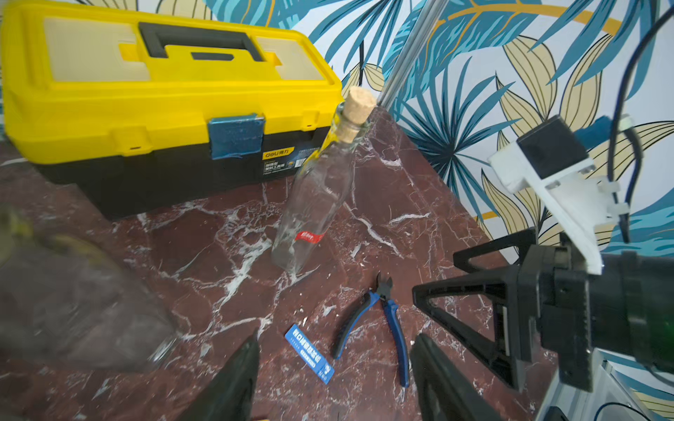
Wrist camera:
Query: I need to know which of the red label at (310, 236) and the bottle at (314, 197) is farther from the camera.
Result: The red label.
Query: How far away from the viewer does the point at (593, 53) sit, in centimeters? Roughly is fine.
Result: 41 centimeters.
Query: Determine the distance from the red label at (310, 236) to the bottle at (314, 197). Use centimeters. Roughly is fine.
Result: 6 centimeters.
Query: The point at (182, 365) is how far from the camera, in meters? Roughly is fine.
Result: 0.27 meters.
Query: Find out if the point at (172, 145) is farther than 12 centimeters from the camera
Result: Yes.
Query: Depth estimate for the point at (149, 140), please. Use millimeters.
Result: 243 millimeters.
